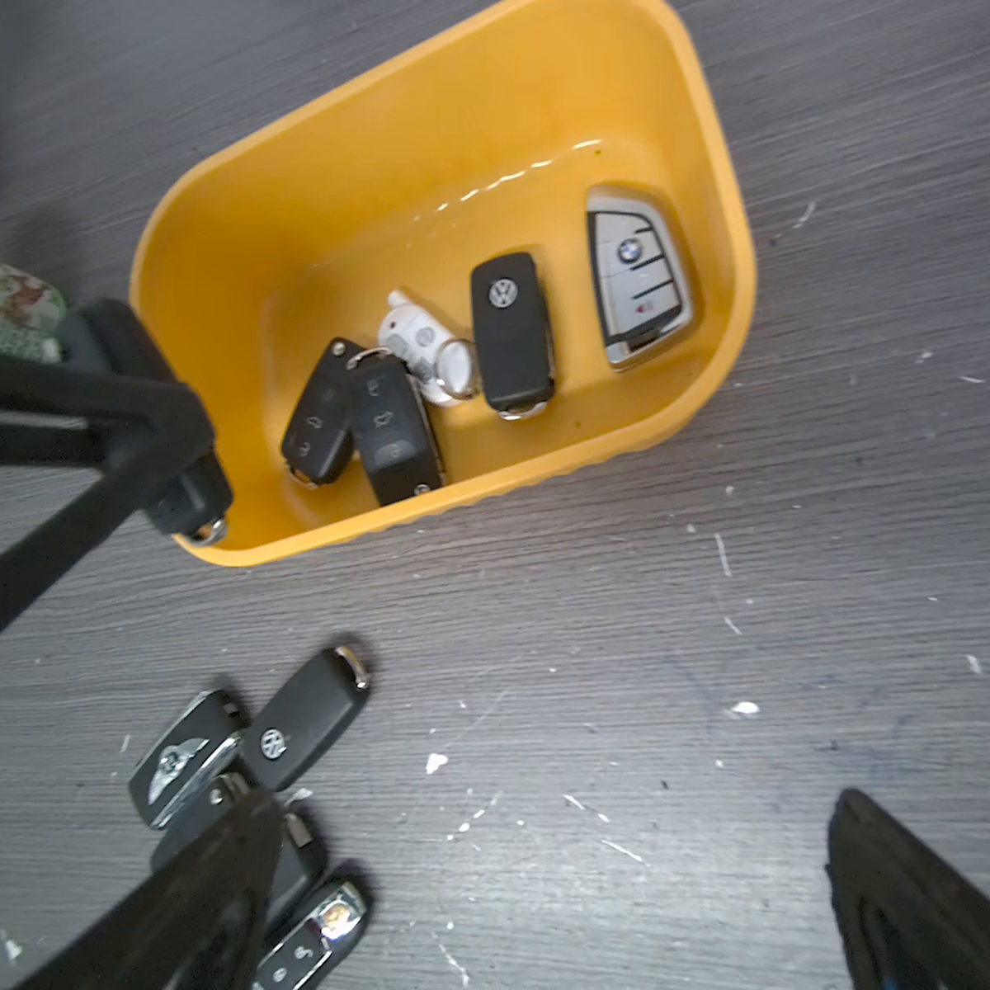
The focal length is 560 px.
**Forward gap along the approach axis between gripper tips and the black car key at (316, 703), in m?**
0.125 m in the pointing direction.

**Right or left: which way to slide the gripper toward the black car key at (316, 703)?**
It's left for the black car key at (316, 703).

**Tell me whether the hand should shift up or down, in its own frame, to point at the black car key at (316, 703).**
The gripper should go down.

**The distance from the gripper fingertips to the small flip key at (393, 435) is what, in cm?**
About 18.3 cm straight-line.

